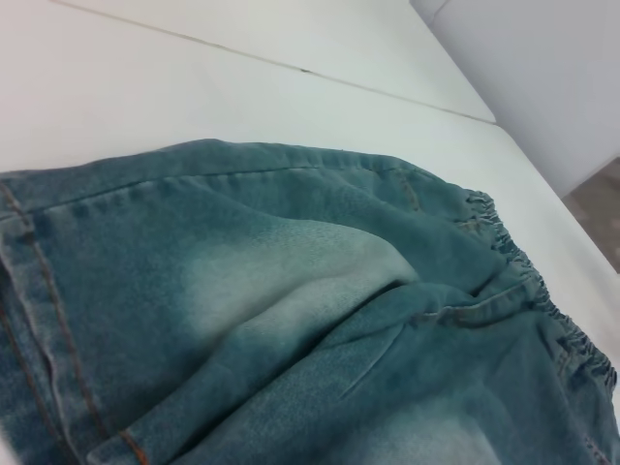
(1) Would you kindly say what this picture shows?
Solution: The picture shows a faded blue denim garment with a gathered elastic edge lying on a white surface.
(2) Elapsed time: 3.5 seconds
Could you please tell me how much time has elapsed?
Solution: 3.5 seconds
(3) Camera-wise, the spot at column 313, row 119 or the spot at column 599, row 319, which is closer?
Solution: spot at column 313, row 119
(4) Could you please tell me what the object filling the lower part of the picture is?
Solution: It is a blue denim garment that looks like a pair of shorts or trousers with a gathered elastic waist.
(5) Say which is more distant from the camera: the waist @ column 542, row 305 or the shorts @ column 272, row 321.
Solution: waist
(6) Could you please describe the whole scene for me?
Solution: A blue denim garment with paler faded patches and visible stitching lies in loose folds on a white surface. Its gathered elastic edge is on the right, and a thin dark line crosses the white surface behind it. Beyond the surface's edge at the upper right there is a blurry grey area with a darker brownish patch.
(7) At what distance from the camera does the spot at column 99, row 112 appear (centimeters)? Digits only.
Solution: 35.0
